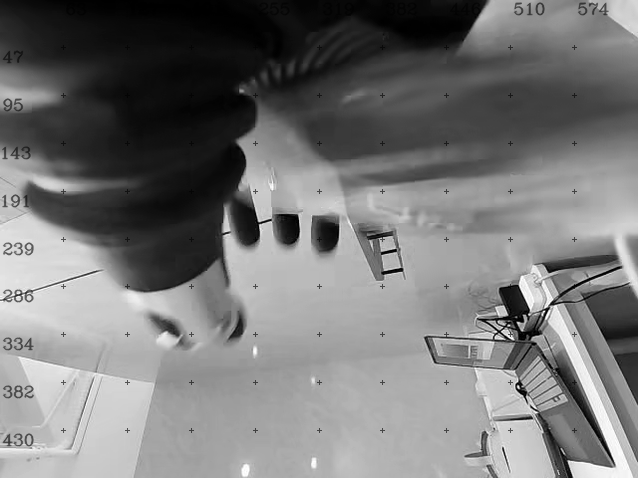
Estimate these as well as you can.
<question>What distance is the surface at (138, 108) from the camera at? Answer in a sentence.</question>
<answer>From the lens, the surface at (138, 108) is about 94 mm away.</answer>
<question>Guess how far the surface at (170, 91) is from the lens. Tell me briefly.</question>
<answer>The camera depth at the surface at (170, 91) is 92 mm.</answer>
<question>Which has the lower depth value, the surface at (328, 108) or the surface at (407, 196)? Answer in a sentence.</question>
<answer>Between the surface at (407, 196) and the surface at (328, 108), the nearer to the camera turns out to be the surface at (328, 108).</answer>
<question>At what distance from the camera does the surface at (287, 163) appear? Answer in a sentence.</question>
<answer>From the viewpoint of this photo, the surface at (287, 163) is 150 mm away.</answer>
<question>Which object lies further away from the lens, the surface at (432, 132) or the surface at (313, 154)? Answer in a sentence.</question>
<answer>Between the surface at (432, 132) and the surface at (313, 154), the greater distance from the camera belongs to the surface at (313, 154).</answer>
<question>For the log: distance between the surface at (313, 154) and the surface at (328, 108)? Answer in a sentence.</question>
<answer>The surface at (313, 154) and the surface at (328, 108) sit about 55 mm from each other.</answer>
